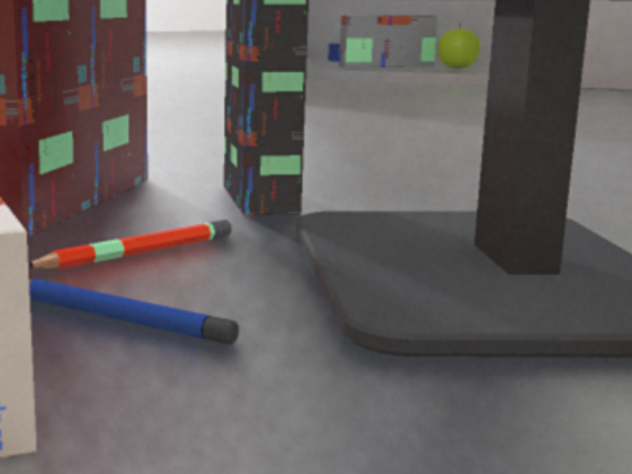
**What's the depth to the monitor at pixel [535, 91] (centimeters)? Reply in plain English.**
The distance from the camera to the monitor at pixel [535, 91] is 43.7 centimetres.

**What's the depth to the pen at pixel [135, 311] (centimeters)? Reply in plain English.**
The distance from the camera to the pen at pixel [135, 311] is 38.9 centimetres.

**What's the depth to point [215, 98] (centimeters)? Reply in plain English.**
The distance from the camera to point [215, 98] is 130.7 centimetres.

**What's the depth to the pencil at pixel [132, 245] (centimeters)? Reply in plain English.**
The distance from the camera to the pencil at pixel [132, 245] is 49.5 centimetres.

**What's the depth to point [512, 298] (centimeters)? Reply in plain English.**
The distance from the camera to point [512, 298] is 42.2 centimetres.

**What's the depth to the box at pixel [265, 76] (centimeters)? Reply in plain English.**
The distance from the camera to the box at pixel [265, 76] is 58.2 centimetres.

